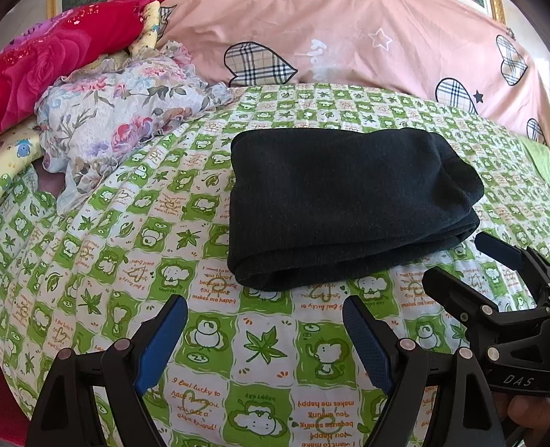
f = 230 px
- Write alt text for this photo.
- Black gripper fingers in front of a folded dark cloth on a cartoon-print bedsheet.
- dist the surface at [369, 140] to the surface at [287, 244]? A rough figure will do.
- Straight line: 139 millimeters.
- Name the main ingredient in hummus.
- Chickpeas
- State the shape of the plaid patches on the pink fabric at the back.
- Hearts
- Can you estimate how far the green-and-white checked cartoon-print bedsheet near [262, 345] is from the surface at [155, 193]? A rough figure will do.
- Estimated: 231 millimeters.
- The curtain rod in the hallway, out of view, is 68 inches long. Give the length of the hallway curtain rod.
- 68 inches
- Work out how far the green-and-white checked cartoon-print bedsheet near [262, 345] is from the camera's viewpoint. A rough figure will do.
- Somewhere near 137 millimeters.
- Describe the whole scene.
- A folded black cloth lies on a bed covered with a green and white sheet printed with cartoon animals. Pink fabric with heart and star shapes runs along the back, and floral and red bedding is piled at the upper left. Black gripper fingers reach in from the bottom and right, with part of a person's hand at the lower right.
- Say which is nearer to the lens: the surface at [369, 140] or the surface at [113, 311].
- The surface at [113, 311], it seems.
